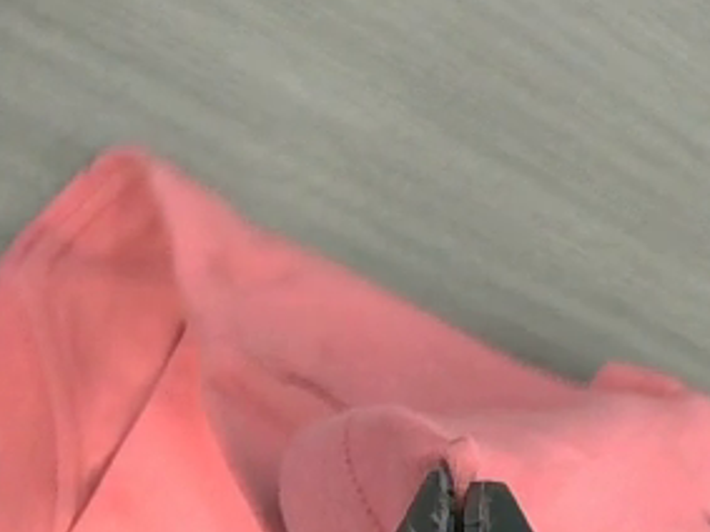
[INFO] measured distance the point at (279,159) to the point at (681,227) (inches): 6.3
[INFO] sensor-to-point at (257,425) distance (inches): 11.9
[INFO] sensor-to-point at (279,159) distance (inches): 12.9
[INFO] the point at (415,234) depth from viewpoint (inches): 13.4
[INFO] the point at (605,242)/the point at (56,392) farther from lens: point at (605,242)
